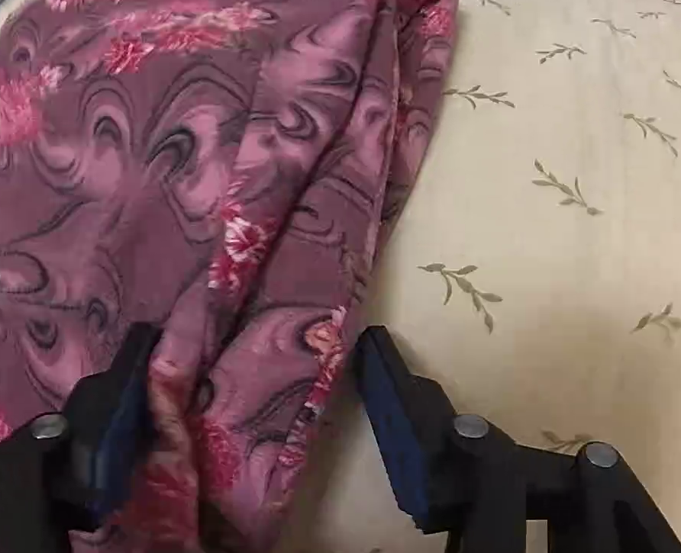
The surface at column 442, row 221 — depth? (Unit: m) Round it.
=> 0.14m
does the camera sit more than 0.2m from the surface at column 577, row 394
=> no
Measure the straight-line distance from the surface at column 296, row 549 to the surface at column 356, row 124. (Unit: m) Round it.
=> 0.11m
